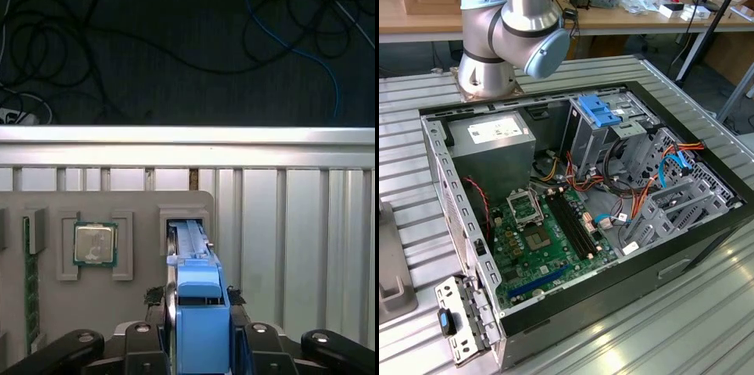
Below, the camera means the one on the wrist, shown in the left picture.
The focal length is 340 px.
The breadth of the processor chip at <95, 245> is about 35 millimeters.
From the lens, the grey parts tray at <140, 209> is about 293 millimeters away.
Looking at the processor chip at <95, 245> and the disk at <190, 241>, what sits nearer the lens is the disk.
